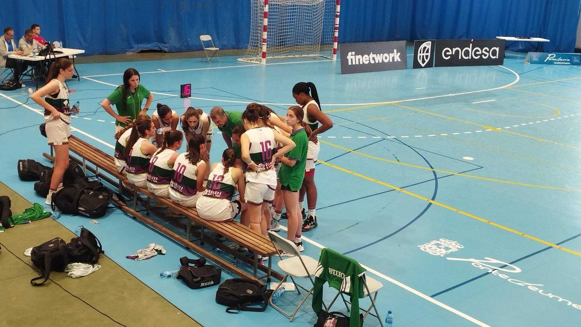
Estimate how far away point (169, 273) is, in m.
6.246
